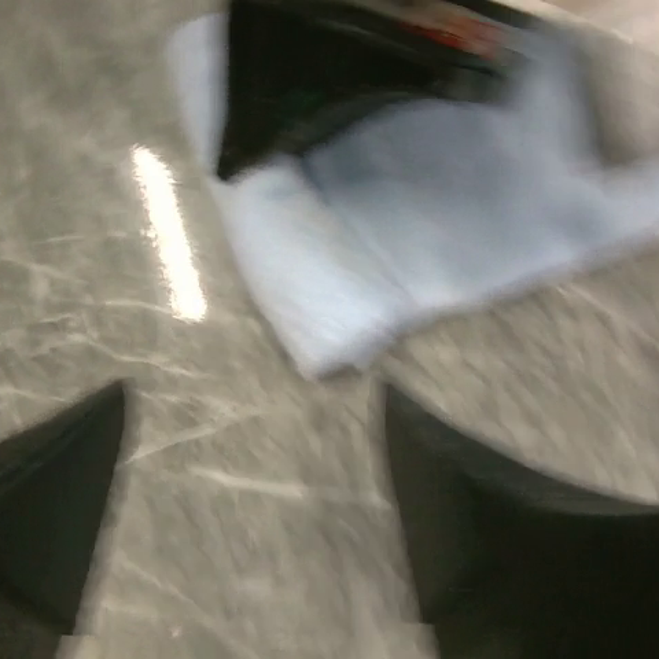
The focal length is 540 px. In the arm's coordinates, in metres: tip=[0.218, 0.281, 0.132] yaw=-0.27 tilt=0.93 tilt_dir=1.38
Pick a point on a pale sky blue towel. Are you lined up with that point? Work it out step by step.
Pale sky blue towel: at (441, 206)
Going straight down, the gripper lands at: (290, 375)
Gap right in the image ≈ 0.075 m
Gap up in the image ≈ 0.082 m
Image right, in the arm's axes = (cos(yaw), sin(yaw)) = (cos(-0.27), sin(-0.27)) = (0.964, -0.267)
Image up, in the arm's axes = (-sin(yaw), cos(yaw)) = (0.267, 0.964)
Move = gap right × image right + gap up × image up = 0.075 × (0.964, -0.267) + 0.082 × (0.267, 0.964) = (0.094, 0.059) m
New position = tip + move = (0.218, 0.281) + (0.094, 0.059) = (0.312, 0.340) m
Length of the move = √(0.094² + 0.059²) = 0.111 m
Lined up (within 0.02 m)? 0.111 ≥ 0.02, so no
